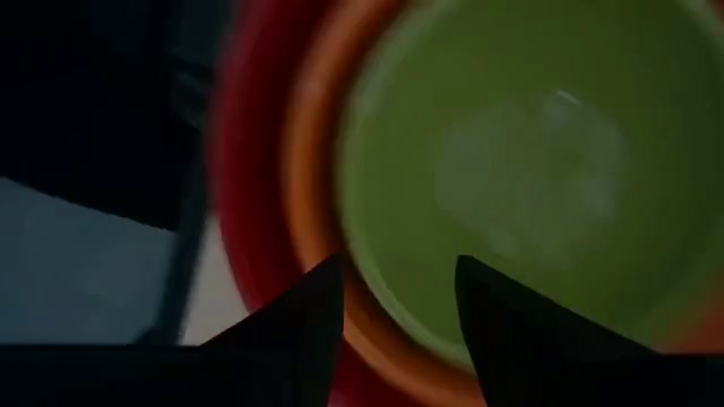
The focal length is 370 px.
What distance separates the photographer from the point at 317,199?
16.2cm

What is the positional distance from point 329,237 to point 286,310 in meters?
0.097

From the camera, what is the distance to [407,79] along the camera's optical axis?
0.552 ft

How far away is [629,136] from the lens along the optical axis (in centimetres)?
19.0

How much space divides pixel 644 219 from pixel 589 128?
5.5cm

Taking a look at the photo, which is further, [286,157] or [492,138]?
[492,138]

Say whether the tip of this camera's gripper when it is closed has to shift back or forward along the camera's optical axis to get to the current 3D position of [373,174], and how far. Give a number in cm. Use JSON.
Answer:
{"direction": "forward", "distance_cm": 6.6}

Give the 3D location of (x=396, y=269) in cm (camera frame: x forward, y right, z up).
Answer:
(18.1, 1.6, -3.2)

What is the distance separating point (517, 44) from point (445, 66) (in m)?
0.039

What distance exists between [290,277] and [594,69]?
18.1cm

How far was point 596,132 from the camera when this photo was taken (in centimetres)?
19.3

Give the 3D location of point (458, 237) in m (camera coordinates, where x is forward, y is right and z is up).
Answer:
(0.199, 0.051, -0.018)

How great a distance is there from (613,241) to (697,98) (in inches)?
3.02

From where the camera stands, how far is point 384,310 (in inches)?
7.01

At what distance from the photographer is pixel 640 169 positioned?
0.190 m

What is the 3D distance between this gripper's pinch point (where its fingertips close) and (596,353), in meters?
0.060

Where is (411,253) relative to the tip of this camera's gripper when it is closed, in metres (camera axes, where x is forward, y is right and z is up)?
(0.077, 0.014, -0.006)

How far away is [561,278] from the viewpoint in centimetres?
19.9

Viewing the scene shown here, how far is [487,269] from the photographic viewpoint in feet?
0.304

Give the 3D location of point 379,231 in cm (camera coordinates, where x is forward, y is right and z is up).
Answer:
(17.8, 0.8, -1.3)

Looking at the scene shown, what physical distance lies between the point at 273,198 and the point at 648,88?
191 mm

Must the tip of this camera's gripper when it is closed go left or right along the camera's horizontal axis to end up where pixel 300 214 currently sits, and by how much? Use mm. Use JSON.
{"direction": "left", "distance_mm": 38}

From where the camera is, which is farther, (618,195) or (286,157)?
(618,195)

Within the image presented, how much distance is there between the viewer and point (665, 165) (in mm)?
185
